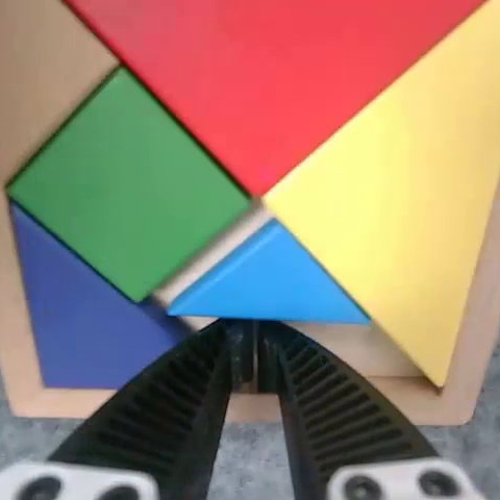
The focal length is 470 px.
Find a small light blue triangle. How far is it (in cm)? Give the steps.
Position in the image: (267, 282)
Edge pixels: (268, 318), (272, 217)
Apparent size = sqrt((272 - 268)**2 + (318 - 217)**2) = 101 px
Real size ~ 2.4 cm
Distance from the camera = focal length * real size / apparent size = 470 * 2.4 / 101 = 11.2 cm
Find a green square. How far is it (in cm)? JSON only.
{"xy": [131, 182], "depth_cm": 9.9}
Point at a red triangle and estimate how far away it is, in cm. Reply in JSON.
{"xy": [276, 73], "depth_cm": 9.1}
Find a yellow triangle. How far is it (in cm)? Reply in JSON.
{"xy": [411, 208], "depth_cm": 10.2}
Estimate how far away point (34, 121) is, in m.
0.095
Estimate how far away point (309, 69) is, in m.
0.091
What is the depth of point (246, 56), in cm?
9.0
